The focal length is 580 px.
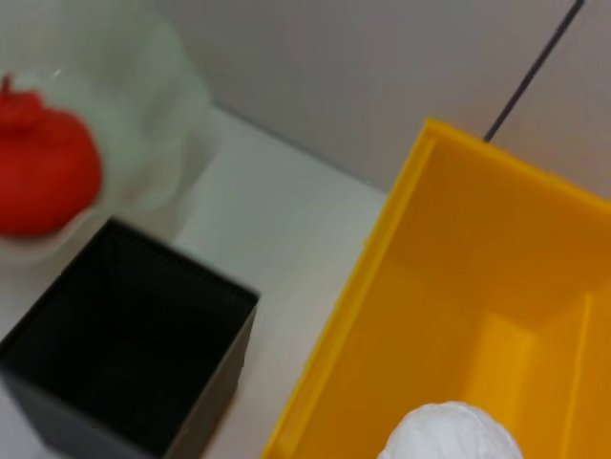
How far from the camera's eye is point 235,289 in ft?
0.805

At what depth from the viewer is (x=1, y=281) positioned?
334mm

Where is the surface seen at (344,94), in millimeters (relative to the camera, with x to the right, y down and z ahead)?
(21, -90, 380)

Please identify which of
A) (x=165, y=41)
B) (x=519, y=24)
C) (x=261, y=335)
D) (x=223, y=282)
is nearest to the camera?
(x=223, y=282)

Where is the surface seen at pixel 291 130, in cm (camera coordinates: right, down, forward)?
(-1.5, -7.4, 42.4)

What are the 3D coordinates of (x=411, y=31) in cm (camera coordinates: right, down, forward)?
(5.6, -11.3, 32.9)

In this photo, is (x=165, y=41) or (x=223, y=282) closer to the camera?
(x=223, y=282)

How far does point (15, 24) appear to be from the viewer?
15.64 inches

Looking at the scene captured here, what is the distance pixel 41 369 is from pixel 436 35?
259 millimetres

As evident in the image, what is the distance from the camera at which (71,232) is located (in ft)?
1.033

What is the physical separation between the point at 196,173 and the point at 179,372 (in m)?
0.146

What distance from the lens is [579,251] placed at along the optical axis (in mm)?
332

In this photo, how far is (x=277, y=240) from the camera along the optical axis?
386 mm

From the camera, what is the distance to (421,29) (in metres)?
0.326

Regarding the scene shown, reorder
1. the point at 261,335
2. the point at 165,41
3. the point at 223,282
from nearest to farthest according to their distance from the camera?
the point at 223,282, the point at 261,335, the point at 165,41

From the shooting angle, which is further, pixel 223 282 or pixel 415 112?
pixel 415 112

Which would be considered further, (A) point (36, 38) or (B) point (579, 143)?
(A) point (36, 38)

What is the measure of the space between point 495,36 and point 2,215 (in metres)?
0.281

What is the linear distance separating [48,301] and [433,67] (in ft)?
0.790

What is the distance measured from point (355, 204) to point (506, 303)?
12.2 cm

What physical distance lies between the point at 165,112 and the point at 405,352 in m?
0.222

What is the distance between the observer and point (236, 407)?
31.7 centimetres

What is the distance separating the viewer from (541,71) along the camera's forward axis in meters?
0.316
